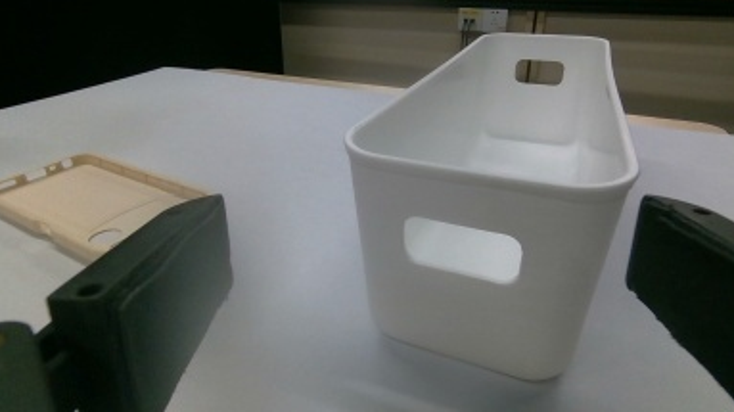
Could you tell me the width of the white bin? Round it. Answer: 9 cm.
